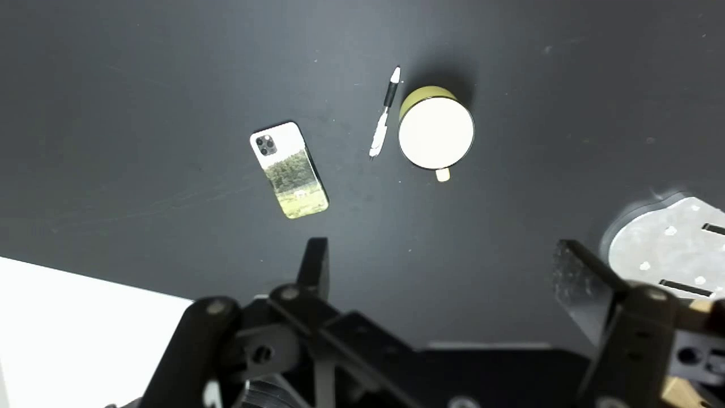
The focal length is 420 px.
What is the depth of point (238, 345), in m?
0.109
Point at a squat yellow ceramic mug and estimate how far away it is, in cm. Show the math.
Location: (436, 131)
Edges: (411, 161), (455, 97)
Apparent span = sqrt((455 - 411)^2 + (161 - 97)^2) = 78 px
Actual span: about 9.4 cm
Depth = focal length * actual span / apparent span = 420 * 9.4 / 78 = 50.6 cm
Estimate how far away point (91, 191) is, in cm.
67.5
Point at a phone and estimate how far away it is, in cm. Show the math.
Location: (278, 142)
Edges: (271, 127), (307, 215)
Apparent span = sqrt((307 - 271)^2 + (215 - 127)^2) = 95 px
Actual span: about 15.1 cm
Depth = focal length * actual span / apparent span = 420 * 15.1 / 95 = 66.8 cm
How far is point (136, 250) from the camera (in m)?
0.729
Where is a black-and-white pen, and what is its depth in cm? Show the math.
Location: (381, 129)
Edges: (373, 158), (398, 66)
Apparent span = sqrt((398 - 373)^2 + (158 - 66)^2) = 95 px
Actual span: about 13.7 cm
Depth = focal length * actual span / apparent span = 420 * 13.7 / 95 = 60.6 cm
